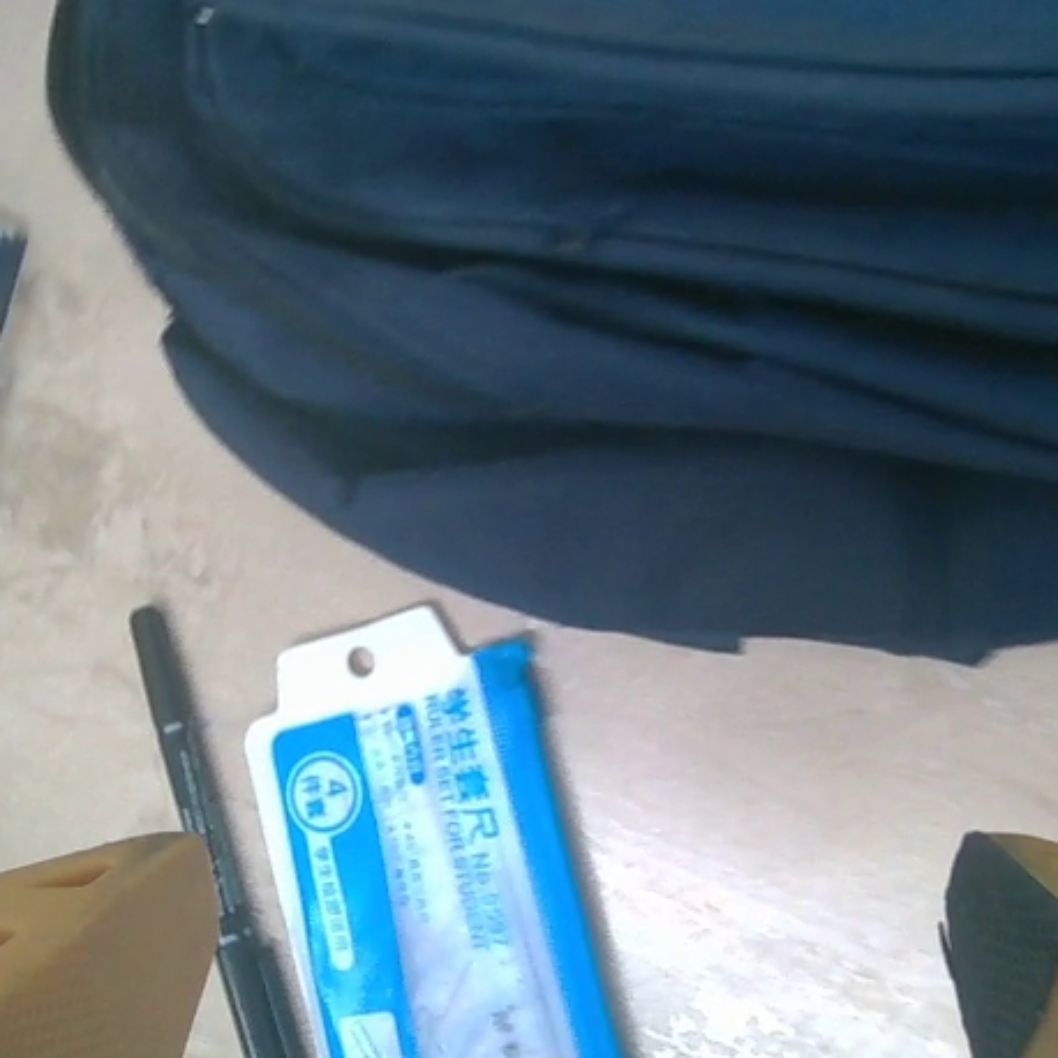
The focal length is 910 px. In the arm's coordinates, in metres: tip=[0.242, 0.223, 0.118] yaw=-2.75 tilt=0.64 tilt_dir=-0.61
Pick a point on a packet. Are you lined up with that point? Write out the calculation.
Packet: pixel (433, 878)
Going straight down, the gripper lands at: (774, 737)
Error right in the picture ≈ -0.082 m
Error up in the picture ≈ -0.038 m
Picture right, in the arm's axes = (cos(yaw), sin(yaw)) = (cos(-2.75), sin(-2.75)) = (-0.924, -0.382)
Picture up, in the arm's axes = (-sin(yaw), cos(yaw)) = (0.382, -0.924)
Move = error right × picture right + error up × picture up = -0.082 × (-0.924, -0.382) + (-0.038) × (0.382, -0.924) = (0.061, 0.066) m
Goal = tip + move = (0.242, 0.223) + (0.061, 0.066) = (0.303, 0.289) m
Distance to move = √(0.061² + 0.066²) = 0.090 m
Lined up (within 0.02 m)? 0.090 ≥ 0.02, so no
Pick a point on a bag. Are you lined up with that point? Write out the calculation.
Bag: pixel (721, 301)
Going straight down, the gripper lands at: (774, 737)
Error right in the picture ≈ 0.002 m
Error up in the picture ≈ 0.076 m
Picture right, in the arm's axes = (cos(yaw), sin(yaw)) = (cos(-2.75), sin(-2.75)) = (-0.924, -0.382)
Picture up, in the arm's axes = (-sin(yaw), cos(yaw)) = (0.382, -0.924)
Move = error right × picture right + error up × picture up = 0.002 × (-0.924, -0.382) + 0.076 × (0.382, -0.924) = (0.027, -0.071) m
Goal = tip + move = (0.242, 0.223) + (0.027, -0.071) = (0.269, 0.152) m
Distance to move = √(0.027² + (-0.071)²) = 0.076 m
Lined up (within 0.02 m)? 0.076 ≥ 0.02, so no
